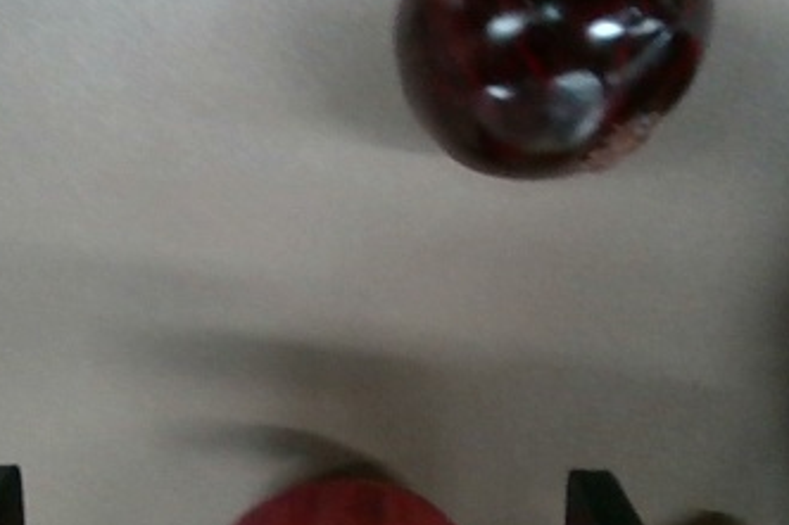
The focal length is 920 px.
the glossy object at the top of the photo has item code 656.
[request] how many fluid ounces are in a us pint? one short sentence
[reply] there are 16 us fluid ounces in a us pint.
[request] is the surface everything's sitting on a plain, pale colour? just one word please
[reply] yes
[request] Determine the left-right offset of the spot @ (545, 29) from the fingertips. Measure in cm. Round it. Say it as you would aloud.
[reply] right by four centimetres
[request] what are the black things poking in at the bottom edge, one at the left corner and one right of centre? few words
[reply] probably the gripper's fingers
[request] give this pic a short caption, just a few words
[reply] shiny dark red round object on a pale surface
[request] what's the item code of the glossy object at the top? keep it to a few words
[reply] 656
